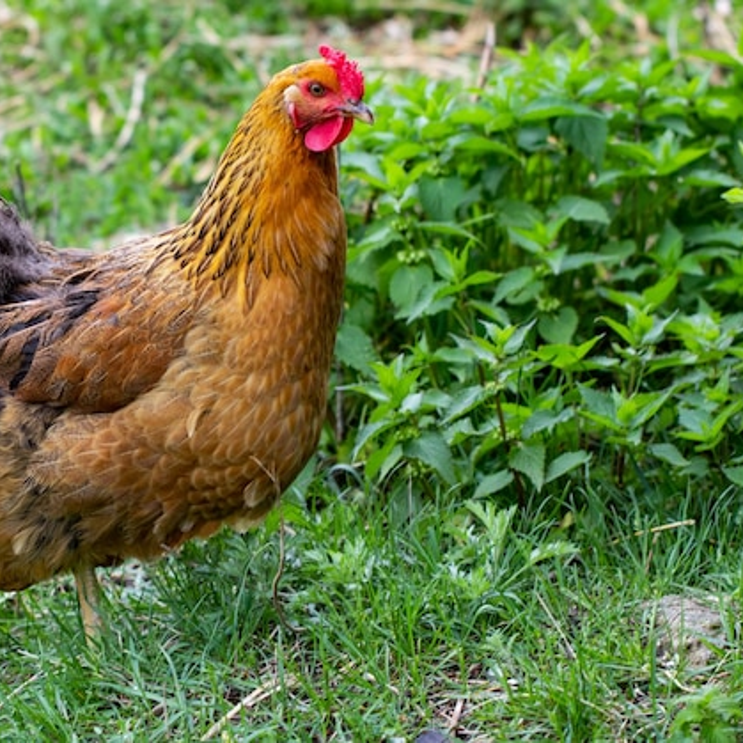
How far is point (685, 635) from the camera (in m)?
3.71
